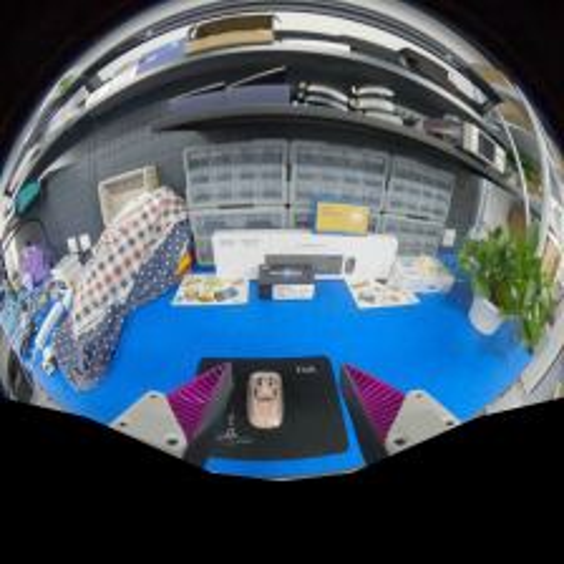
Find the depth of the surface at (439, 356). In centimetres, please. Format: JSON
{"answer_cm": 39.8}
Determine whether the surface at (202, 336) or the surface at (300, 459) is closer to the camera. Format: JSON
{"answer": "surface at (300, 459)"}
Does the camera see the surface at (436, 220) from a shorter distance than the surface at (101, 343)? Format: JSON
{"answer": false}
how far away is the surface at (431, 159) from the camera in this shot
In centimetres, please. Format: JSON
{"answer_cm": 63.2}
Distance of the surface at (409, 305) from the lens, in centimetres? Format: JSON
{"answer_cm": 55.5}
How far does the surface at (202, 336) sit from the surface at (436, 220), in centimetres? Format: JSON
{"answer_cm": 82.0}
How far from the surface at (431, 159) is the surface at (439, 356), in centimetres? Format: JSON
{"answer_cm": 75.2}
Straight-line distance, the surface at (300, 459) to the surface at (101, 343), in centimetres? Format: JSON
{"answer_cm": 48.1}
